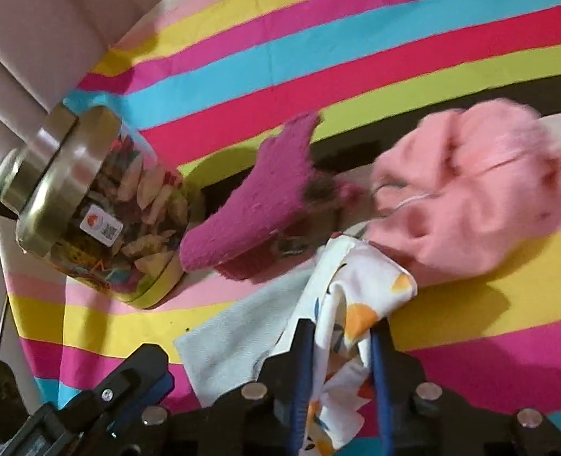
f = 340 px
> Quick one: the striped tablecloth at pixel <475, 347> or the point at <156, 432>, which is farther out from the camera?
the striped tablecloth at pixel <475, 347>
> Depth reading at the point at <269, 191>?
roughly 0.190m
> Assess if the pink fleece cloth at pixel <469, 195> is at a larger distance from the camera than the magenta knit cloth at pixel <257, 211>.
no
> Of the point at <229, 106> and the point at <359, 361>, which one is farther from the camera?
the point at <229, 106>
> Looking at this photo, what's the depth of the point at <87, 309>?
roughly 0.311m
